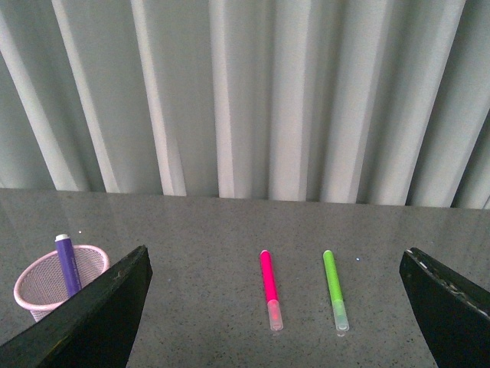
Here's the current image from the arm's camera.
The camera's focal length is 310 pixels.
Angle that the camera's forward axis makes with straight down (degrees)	61
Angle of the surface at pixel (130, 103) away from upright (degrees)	3
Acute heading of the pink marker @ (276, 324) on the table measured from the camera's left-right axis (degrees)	86
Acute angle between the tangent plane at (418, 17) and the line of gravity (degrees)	2
